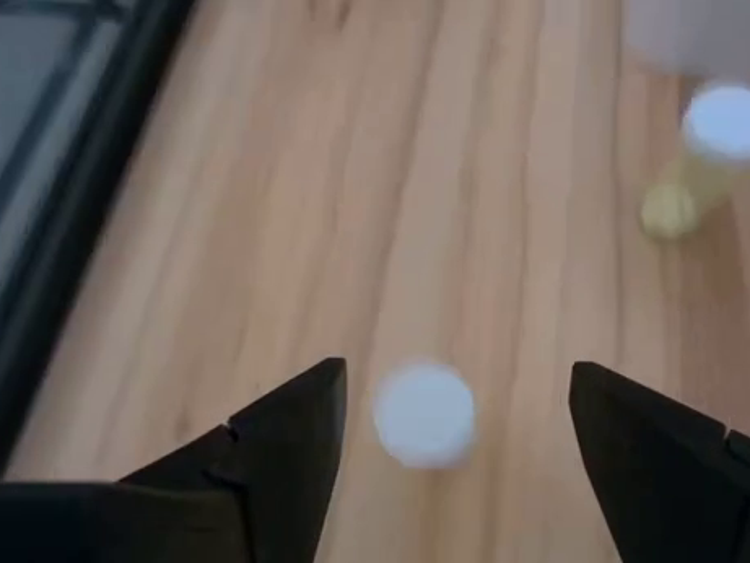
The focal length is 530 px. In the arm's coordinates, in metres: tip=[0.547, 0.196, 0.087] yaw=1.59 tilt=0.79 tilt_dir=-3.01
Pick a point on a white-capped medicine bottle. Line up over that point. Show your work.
White-capped medicine bottle: pixel (423, 412)
Where the gripper would land: (475, 418)
Error right in the picture ≈ -0.013 m
Error up in the picture ≈ 0.002 m
Picture right, in the arm's axes = (cos(yaw), sin(yaw)) = (cos(1.59), sin(1.59)) = (-0.019, 1.000)
Picture up, in the arm's axes = (-sin(yaw), cos(yaw)) = (-1.000, -0.019)
Move = error right × picture right + error up × picture up = -0.013 × (-0.019, 1.000) + 0.002 × (-1.000, -0.019) = (-0.002, -0.013) m
New position = tip + move = (0.547, 0.196) + (-0.002, -0.013) = (0.545, 0.183) m
Distance to move = √((-0.002)² + (-0.013)²) = 0.013 m
Already lined up (within 0.02 m)? 0.013 < 0.02, so yes
